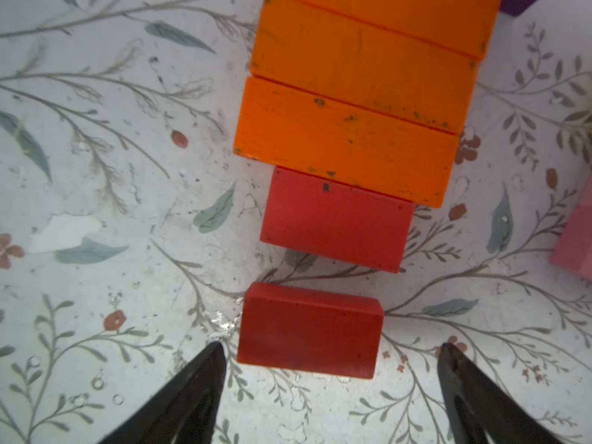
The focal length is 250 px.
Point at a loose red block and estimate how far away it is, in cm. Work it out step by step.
Pixel: (310, 330)
Opposite edges: (241, 322), (380, 339)
Span in the image = sqrt((380 - 241)^2 + (339 - 322)^2) = 140 px
Actual span ≈ 6.0 cm
Distance = focal length * actual span / span in the image = 250 * 6.0 / 140 = 10.7 cm
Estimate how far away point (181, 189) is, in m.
0.113
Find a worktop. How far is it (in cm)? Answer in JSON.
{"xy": [95, 192], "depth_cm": 11.1}
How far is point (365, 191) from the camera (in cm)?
10.4
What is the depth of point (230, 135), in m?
0.112
